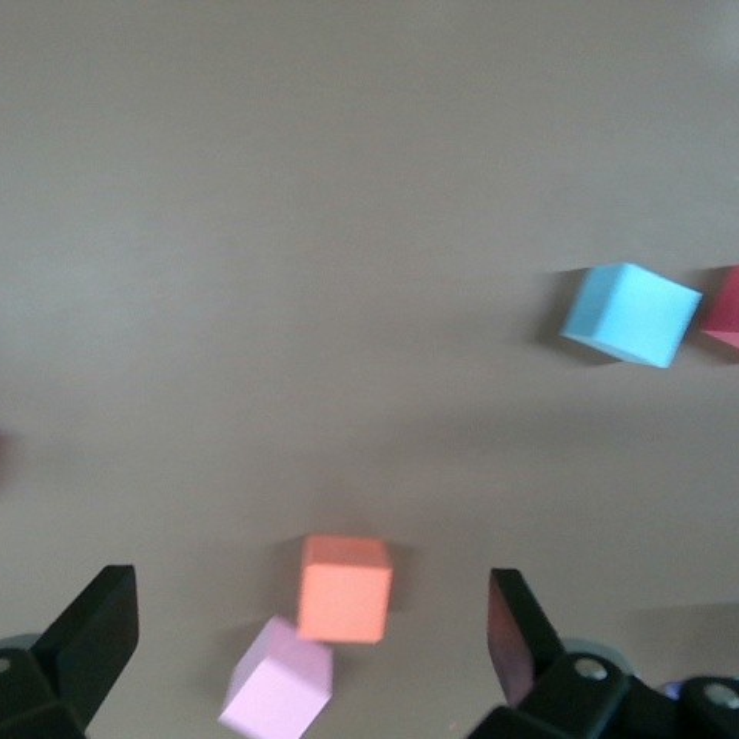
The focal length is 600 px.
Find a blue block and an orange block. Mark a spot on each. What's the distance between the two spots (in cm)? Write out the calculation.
Blue block: pixel (630, 311), depth ~ 43.1 cm
Orange block: pixel (347, 578), depth ~ 44.6 cm
Gap across the image ~ 28.5 cm
Depth gap = 44.6 - 43.1 = 1.5 cm
Distance = sqrt(gap across the image**2 + depth gap**2) = sqrt(28.5**2 + 1.5**2) = 28.5 cm
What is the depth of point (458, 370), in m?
0.493
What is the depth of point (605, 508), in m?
0.514
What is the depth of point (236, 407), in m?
0.487
